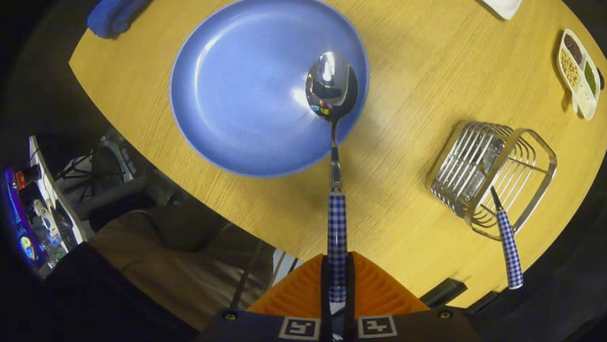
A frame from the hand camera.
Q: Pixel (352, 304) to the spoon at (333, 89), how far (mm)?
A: 165 mm.
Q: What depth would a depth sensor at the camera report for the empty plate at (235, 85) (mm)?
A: 221 mm.
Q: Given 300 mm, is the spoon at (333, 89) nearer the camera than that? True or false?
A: True.
